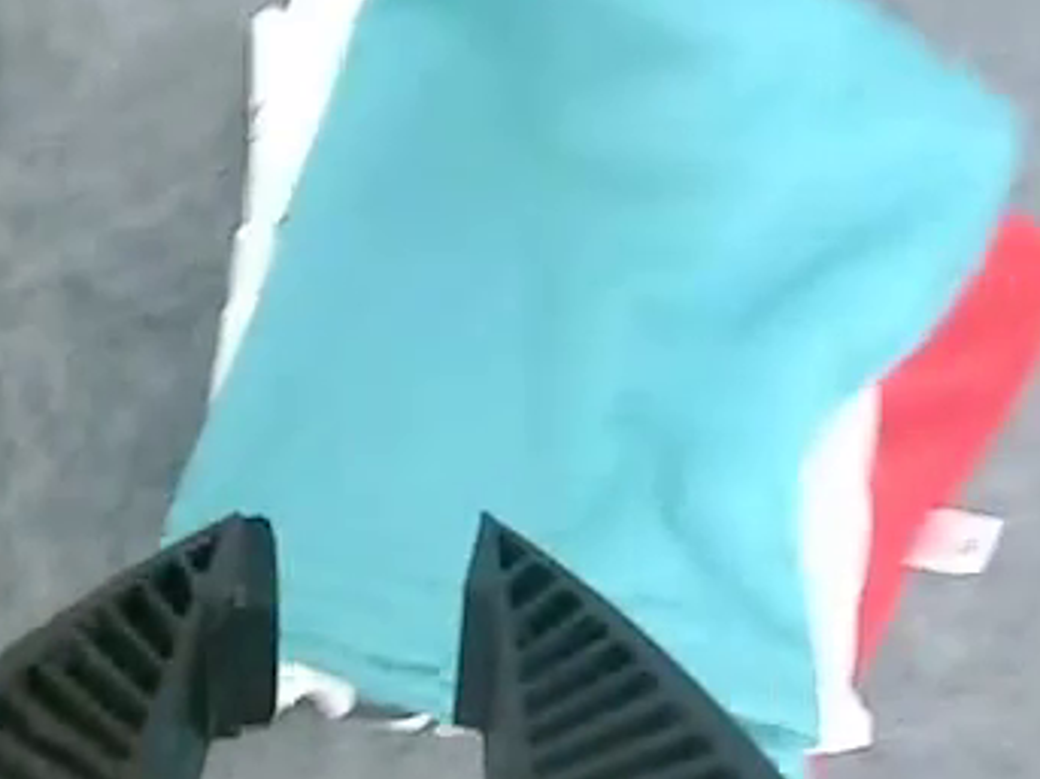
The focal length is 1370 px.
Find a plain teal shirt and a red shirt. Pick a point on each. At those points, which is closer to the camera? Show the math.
Plain teal shirt: pixel (617, 247), depth ≈ 27.8 cm
Red shirt: pixel (965, 380), depth ≈ 31.2 cm
Depths: 27.8 < 31.2
Answer: plain teal shirt
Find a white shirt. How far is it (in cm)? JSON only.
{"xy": [274, 98], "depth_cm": 30.1}
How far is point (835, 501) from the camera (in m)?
0.29
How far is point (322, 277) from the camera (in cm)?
26.5
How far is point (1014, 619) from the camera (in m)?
0.36
